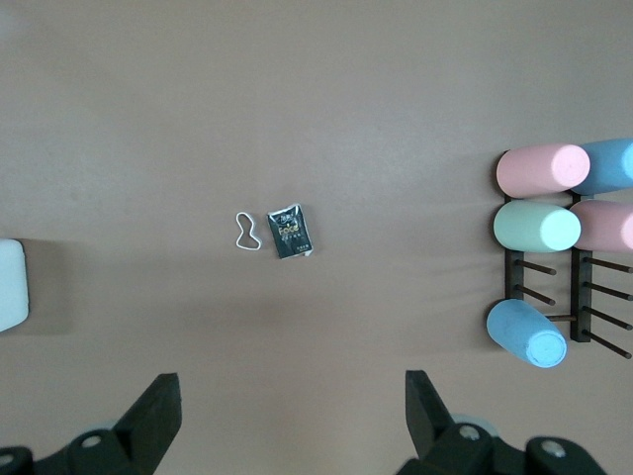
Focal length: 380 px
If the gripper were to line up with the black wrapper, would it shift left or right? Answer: left
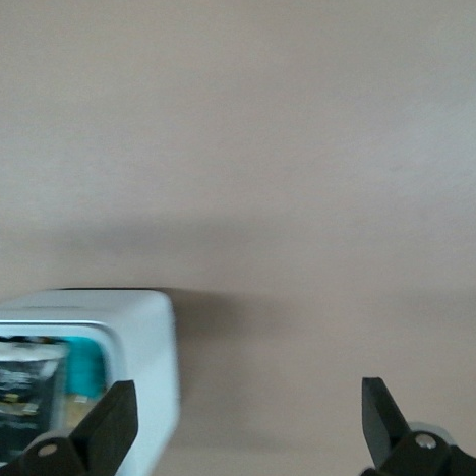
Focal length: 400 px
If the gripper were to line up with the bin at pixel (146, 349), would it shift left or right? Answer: left
